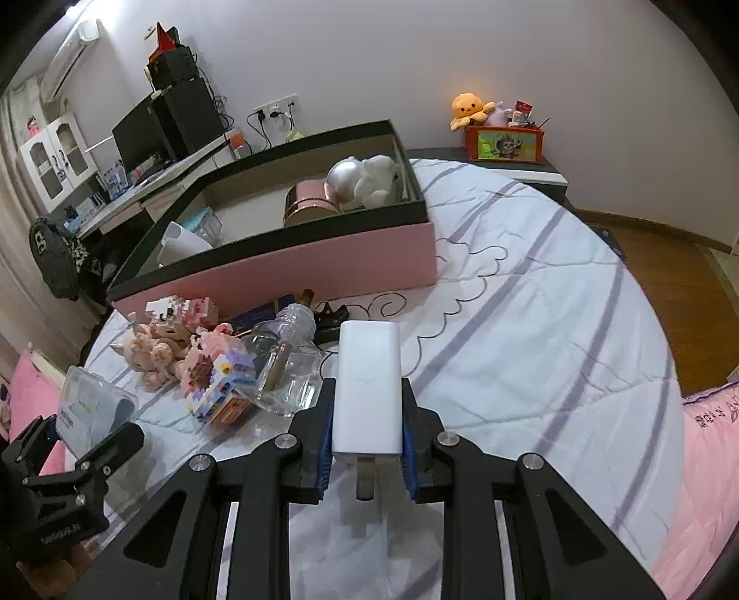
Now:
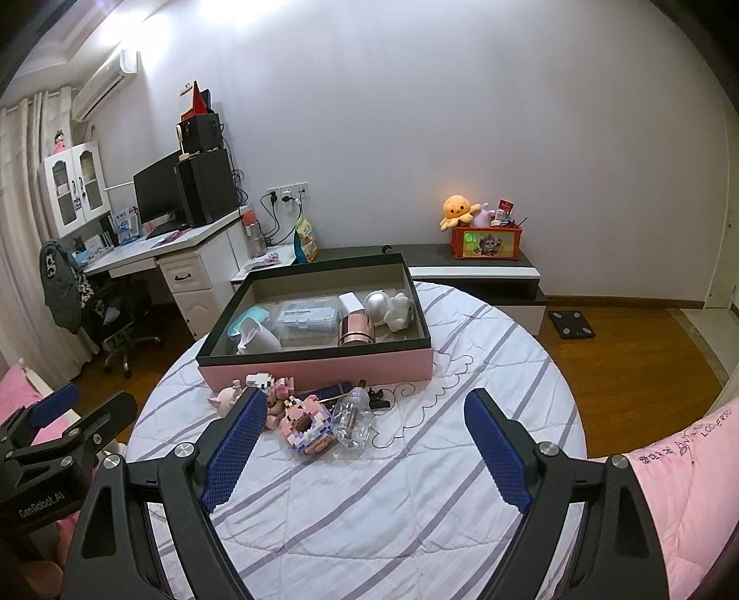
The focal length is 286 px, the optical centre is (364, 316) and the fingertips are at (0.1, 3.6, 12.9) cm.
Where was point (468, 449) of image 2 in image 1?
[507, 430]
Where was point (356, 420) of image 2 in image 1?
[287, 366]
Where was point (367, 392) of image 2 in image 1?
[315, 312]
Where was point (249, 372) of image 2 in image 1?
[152, 298]
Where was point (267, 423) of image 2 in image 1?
[177, 373]
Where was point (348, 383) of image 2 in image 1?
[290, 298]
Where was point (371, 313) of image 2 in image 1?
[336, 190]
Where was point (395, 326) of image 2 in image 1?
[373, 203]
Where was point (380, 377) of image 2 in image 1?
[344, 284]
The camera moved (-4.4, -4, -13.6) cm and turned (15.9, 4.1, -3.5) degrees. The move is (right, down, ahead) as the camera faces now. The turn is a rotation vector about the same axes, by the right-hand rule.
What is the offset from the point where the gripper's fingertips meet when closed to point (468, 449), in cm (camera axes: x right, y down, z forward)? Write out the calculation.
Match in image 1: (507, 430)
Lens distortion: too large to triangulate
Estimated depth ≈ 23.1 cm
Right of the camera ≈ 9.7 cm
Down from the camera ≈ 12.3 cm
From the fingertips = (right, down, depth) - fingertips = (9.7, 12.3, 23.1) - (0.1, 3.6, 12.9) = (9.6, 8.7, 10.2) cm
If I closed now, would that point be between the fingertips? no
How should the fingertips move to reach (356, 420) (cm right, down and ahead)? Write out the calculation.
Match in image 1: (287, 366)
Lens distortion: small
With the camera's turn undone = (287, 366) rotated by (-15.9, -4.1, 3.5) degrees = (250, 450)
Parallax in x = 250 - 356 = -106 px
Pixels from centre = 250 - 364 = -114 px
Depth = (focal length * move right - pixels from centre * move ahead) / parallax = (286 * (-4.4) - (-114) * (-13.6)) / (-106) = (-1258.4 - 1550.4) / (-106) = -2808.8 / (-106) = 26.5 cm
Right of the camera ≈ -0.7 cm
Down from the camera ≈ 10.1 cm
From the fingertips = (right, down, depth) - fingertips = (-0.7, 10.1, 26.5) - (0.1, 3.6, 12.9) = (-0.8, 6.5, 13.6) cm
If I closed now, would that point be between the fingertips? no
